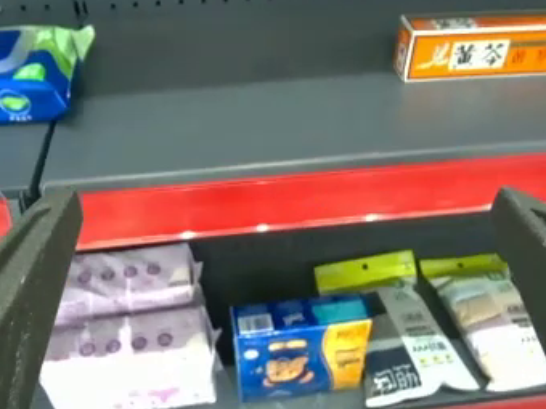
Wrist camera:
Operator: What's the camera's distance to the orange box at [513, 45]? Use centimeters. A rough figure will do.
Robot: 47
Operator: please estimate depth for pixel [106, 331]
Use centimeters. A rough figure will do.
Robot: 68
Operator: what is distance of pixel [206, 321] to the camera
Use centimeters. A rough figure will do.
Robot: 68
Operator: Depth of pixel [90, 157] from the viewer? Use centimeters. A rough figure will do.
Robot: 39
Operator: Please report the distance between the lens and pixel [172, 151]. Use centimeters. A rough figure will do.
Robot: 39
Operator: Does pixel [93, 259] appear closer to the camera than pixel [179, 355] in this picture? Answer yes or no.
Robot: No.
Operator: what depth is pixel [260, 380] at
Use centimeters. A rough figure will do.
Robot: 66
